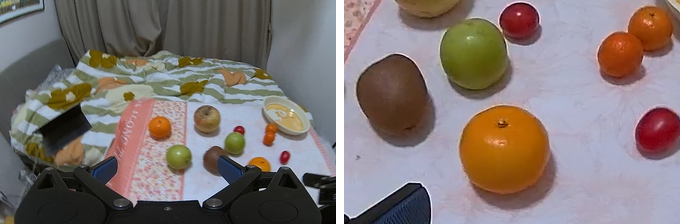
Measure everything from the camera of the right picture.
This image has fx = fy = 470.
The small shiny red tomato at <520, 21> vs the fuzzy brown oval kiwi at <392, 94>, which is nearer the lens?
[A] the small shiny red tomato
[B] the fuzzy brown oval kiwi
[B] the fuzzy brown oval kiwi
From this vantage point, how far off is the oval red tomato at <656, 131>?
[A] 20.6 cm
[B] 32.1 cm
[B] 32.1 cm
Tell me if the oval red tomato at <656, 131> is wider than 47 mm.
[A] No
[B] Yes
[A] No
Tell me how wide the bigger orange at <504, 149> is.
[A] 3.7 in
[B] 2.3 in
[B] 2.3 in
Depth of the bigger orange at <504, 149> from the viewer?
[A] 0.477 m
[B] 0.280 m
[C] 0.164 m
[B] 0.280 m
